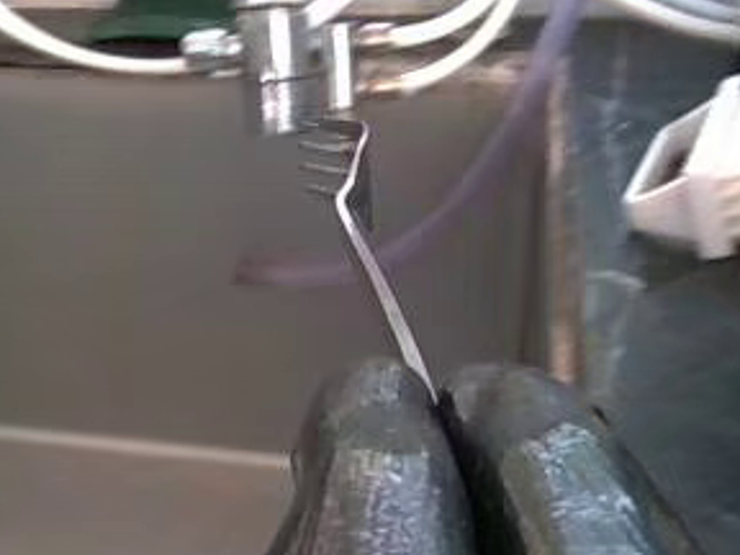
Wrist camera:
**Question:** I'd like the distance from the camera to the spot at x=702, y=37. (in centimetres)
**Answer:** 39.2 cm

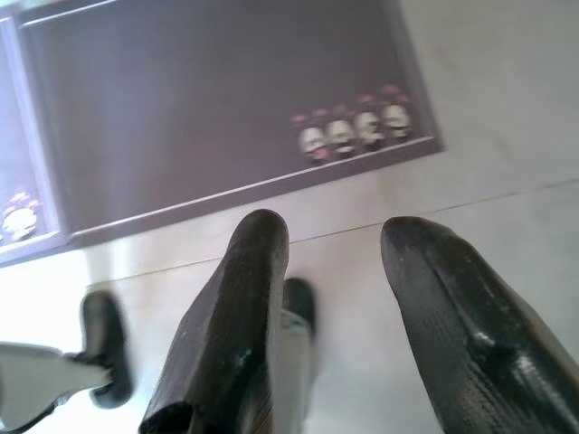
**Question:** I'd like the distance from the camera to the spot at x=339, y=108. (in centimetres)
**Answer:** 62.0 cm

